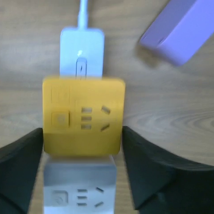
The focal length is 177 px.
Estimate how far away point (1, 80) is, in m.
0.218
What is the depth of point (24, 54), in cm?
20.9
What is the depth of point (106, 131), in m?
0.134
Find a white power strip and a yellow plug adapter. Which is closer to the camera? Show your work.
White power strip: pixel (82, 46), depth: about 17.6 cm
Yellow plug adapter: pixel (83, 102), depth: about 12.8 cm
Compare the depths: 12.8 < 17.6
Answer: yellow plug adapter
